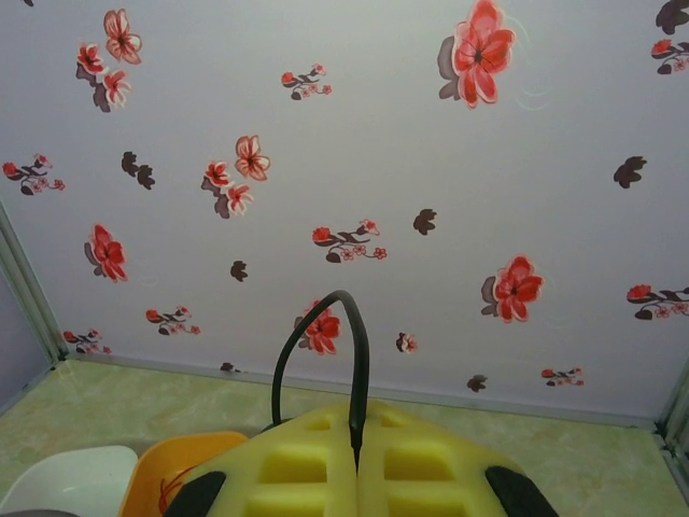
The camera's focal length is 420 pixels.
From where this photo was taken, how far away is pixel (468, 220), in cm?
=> 60.9cm or so.
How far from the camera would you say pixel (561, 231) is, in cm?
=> Estimated at 58.8cm.
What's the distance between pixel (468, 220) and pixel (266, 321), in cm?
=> Roughly 40.3cm.
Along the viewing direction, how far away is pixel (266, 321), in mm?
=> Close to 774mm.
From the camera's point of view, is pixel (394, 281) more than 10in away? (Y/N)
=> Y.
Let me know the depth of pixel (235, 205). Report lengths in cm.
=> Close to 67.6cm.
